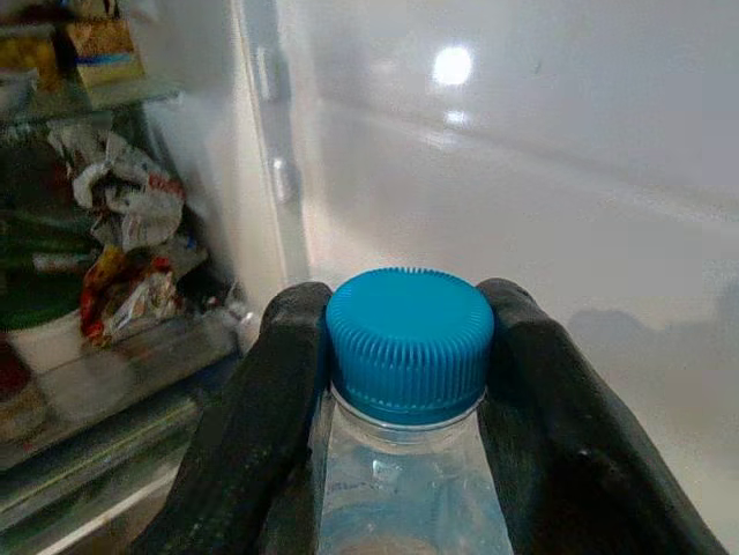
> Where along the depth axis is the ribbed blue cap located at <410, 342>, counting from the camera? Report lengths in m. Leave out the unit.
0.072
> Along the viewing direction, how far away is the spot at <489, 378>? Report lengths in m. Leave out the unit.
0.081
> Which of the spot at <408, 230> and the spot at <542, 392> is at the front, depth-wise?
spot at <542, 392>
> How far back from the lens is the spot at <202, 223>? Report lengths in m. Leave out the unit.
0.586
